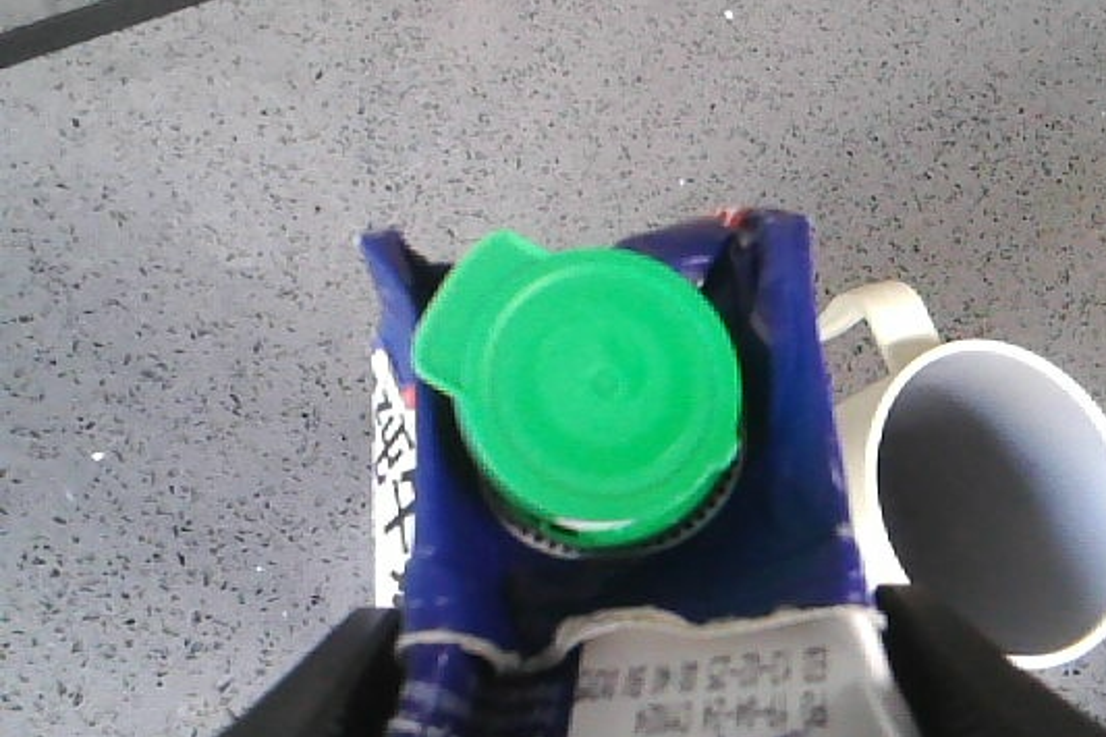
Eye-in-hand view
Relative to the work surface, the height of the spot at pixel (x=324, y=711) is 22 centimeters.
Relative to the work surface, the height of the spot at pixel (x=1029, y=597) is 7 centimeters.
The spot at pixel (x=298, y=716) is 22 centimeters above the work surface.
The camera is 32 centimeters above the work surface.
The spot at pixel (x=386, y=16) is 0 centimeters above the work surface.
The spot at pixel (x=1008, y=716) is 24 centimeters above the work surface.
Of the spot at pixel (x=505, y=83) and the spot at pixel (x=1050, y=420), the spot at pixel (x=505, y=83) is lower.
